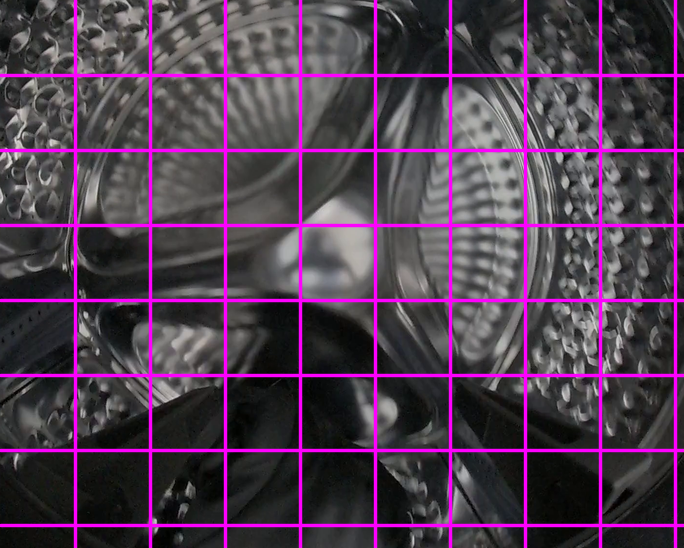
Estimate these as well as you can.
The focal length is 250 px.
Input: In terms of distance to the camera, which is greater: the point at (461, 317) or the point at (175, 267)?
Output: the point at (461, 317)
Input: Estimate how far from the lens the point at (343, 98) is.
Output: 15.5 cm
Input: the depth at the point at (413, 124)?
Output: 18.1 cm
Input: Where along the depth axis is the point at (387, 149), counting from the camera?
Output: 17.1 cm
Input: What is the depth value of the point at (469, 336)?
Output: 25.4 cm
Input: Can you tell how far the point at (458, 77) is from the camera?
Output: 19.6 cm
